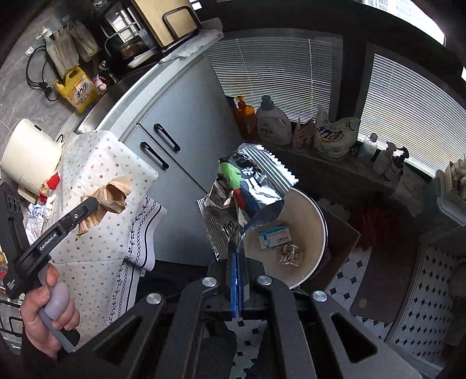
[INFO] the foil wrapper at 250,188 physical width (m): 0.044
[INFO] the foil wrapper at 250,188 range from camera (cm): 10.0
